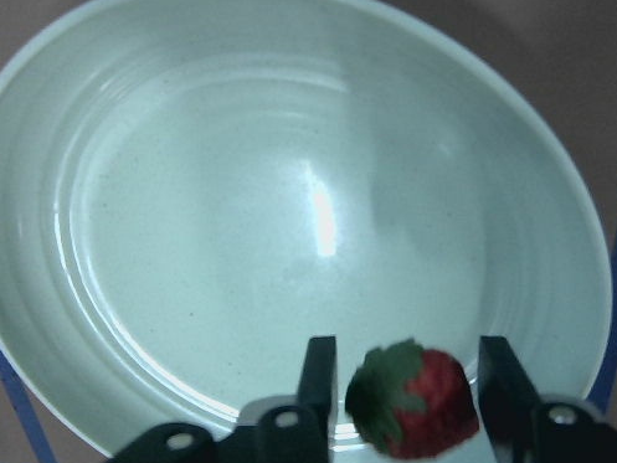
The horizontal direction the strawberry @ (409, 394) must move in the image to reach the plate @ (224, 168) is left.
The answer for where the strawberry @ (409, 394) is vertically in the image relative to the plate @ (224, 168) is down.
